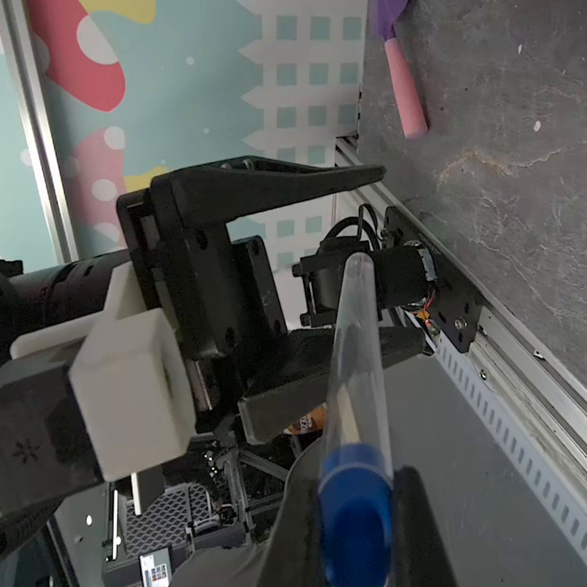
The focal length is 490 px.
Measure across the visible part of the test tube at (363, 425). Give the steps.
True size: about 1.3 cm
Endpoints: (325, 425), (387, 426)
Size in the image = sqrt((387 - 325)^2 + (426 - 425)^2) = 62 px
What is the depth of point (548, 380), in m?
0.405
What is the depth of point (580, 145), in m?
0.345
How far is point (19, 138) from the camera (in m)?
0.629
